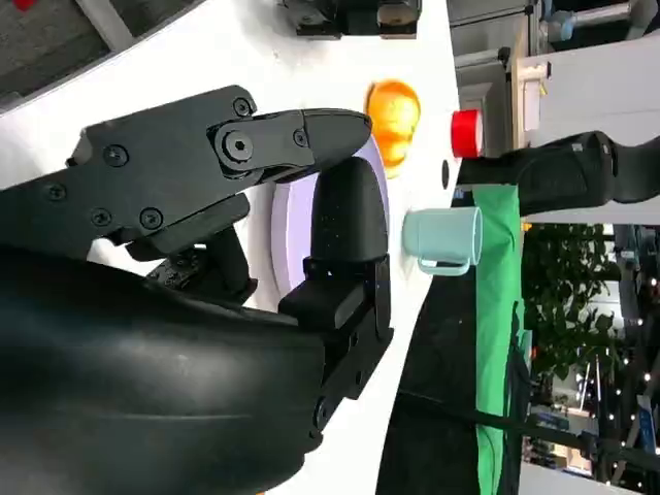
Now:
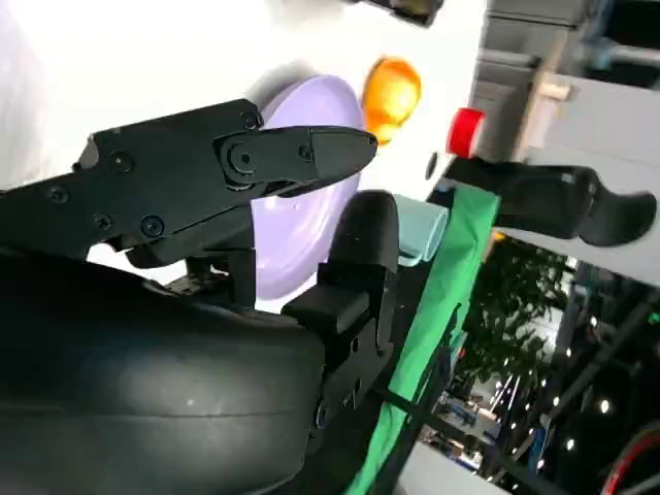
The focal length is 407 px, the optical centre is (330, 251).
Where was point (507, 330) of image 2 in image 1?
[568, 317]
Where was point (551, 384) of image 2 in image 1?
[635, 360]
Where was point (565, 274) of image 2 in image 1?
[607, 244]
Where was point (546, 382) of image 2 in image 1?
[628, 360]
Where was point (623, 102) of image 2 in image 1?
[603, 61]
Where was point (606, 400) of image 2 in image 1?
out of view
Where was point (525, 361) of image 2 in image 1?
[598, 344]
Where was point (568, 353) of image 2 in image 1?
[640, 322]
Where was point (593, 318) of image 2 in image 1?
[652, 279]
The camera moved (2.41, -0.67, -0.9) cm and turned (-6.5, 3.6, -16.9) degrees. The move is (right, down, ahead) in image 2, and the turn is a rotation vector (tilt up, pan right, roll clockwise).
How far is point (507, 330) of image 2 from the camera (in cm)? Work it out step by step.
In image 1: (568, 317)
Lens distortion: small
With the camera's turn undone = (568, 317) rotated by (6.5, -3.6, 16.9) degrees = (510, 329)
Disparity in x = 510 - 507 = 3 px, too small to triangulate
Depth by eye ≈ 428.4 cm
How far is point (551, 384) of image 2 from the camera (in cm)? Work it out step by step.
In image 1: (635, 360)
Lens distortion: small
With the camera's turn undone = (635, 360) rotated by (6.5, -3.6, 16.9) degrees = (554, 383)
Disparity in x = 554 - 551 = 3 px, too small to triangulate
Depth by eye ≈ 442.5 cm
